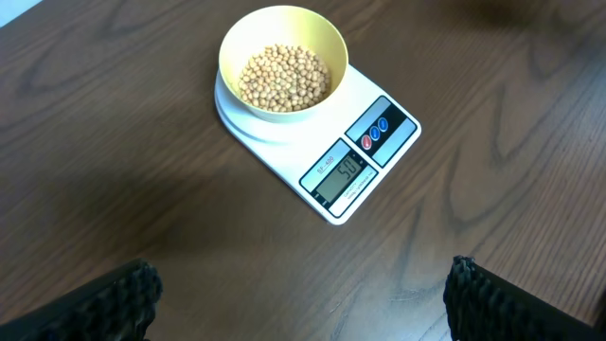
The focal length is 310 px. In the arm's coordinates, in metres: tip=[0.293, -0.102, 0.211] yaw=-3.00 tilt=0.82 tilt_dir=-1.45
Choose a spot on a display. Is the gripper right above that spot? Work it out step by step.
Display: pixel (342, 176)
Going straight down, the gripper lands at: (298, 284)
Error right in the picture ≈ 0.043 m
Error up in the picture ≈ 0.104 m
Picture right, in the arm's axes = (cos(yaw), sin(yaw)) = (cos(-3.00), sin(-3.00)) = (-0.990, -0.141)
Picture up, in the arm's axes = (-sin(yaw), cos(yaw)) = (0.141, -0.990)
Move = error right × picture right + error up × picture up = 0.043 × (-0.990, -0.141) + 0.104 × (0.141, -0.990) = (-0.028, -0.109) m
Target = tip + move = (0.293, -0.102) + (-0.028, -0.109) = (0.265, -0.211) m
Length of the move = √((-0.028)² + (-0.109)²) = 0.113 m
Lined up (within 0.02 m)? 0.113 ≥ 0.02, so no
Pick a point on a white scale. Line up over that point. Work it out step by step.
White scale: pixel (331, 152)
Going straight down, the gripper lands at: (298, 284)
Error right in the picture ≈ 0.032 m
Error up in the picture ≈ 0.129 m
Picture right, in the arm's axes = (cos(yaw), sin(yaw)) = (cos(-3.00), sin(-3.00)) = (-0.990, -0.141)
Picture up, in the arm's axes = (-sin(yaw), cos(yaw)) = (0.141, -0.990)
Move = error right × picture right + error up × picture up = 0.032 × (-0.990, -0.141) + 0.129 × (0.141, -0.990) = (-0.013, -0.132) m
Target = tip + move = (0.293, -0.102) + (-0.013, -0.132) = (0.280, -0.234) m
Length of the move = √((-0.013)² + (-0.132)²) = 0.133 m
Lined up to begin with (within 0.02 m)? 0.133 ≥ 0.02, so no
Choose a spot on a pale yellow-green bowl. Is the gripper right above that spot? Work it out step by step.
Pale yellow-green bowl: pixel (287, 25)
Going straight down, the gripper lands at: (298, 284)
Error right in the picture ≈ -0.015 m
Error up in the picture ≈ 0.249 m
Picture right, in the arm's axes = (cos(yaw), sin(yaw)) = (cos(-3.00), sin(-3.00)) = (-0.990, -0.141)
Picture up, in the arm's axes = (-sin(yaw), cos(yaw)) = (0.141, -0.990)
Move = error right × picture right + error up × picture up = -0.015 × (-0.990, -0.141) + 0.249 × (0.141, -0.990) = (0.050, -0.244) m
Target = tip + move = (0.293, -0.102) + (0.050, -0.244) = (0.343, -0.346) m
Length of the move = √(0.050² + (-0.244)²) = 0.249 m
Lined up (within 0.02 m)? 0.249 ≥ 0.02, so no
